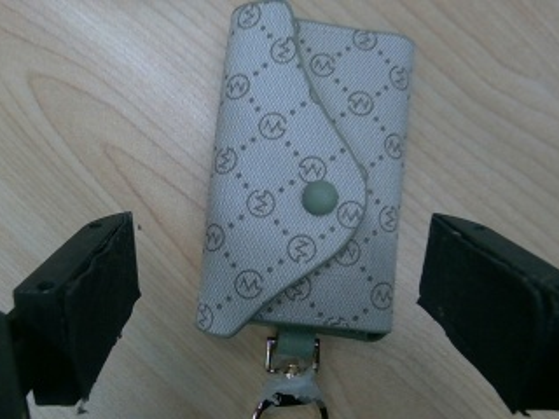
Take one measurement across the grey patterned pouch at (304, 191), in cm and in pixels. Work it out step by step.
Actual span ≈ 10.1 cm
Endpoints: (293, 326), (318, 23)
Span in pixels = sqrt((318 - 293)^2 + (326 - 23)^2) = 304 px
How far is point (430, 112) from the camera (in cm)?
14.5
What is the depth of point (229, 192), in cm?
11.7
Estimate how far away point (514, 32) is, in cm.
14.8
